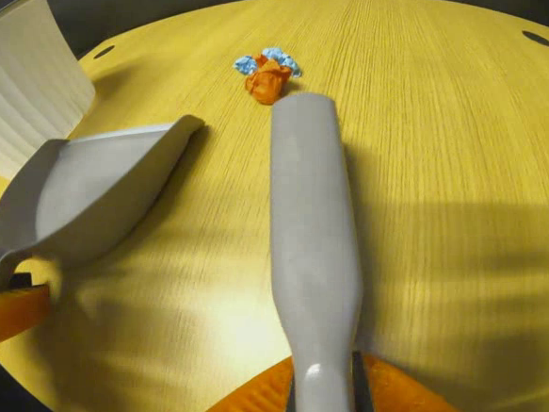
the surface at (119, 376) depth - 0.16 meters
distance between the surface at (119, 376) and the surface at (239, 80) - 0.29 meters
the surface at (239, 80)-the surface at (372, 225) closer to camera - the surface at (372, 225)
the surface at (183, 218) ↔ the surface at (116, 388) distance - 0.14 meters
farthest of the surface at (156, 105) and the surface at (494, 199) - the surface at (156, 105)
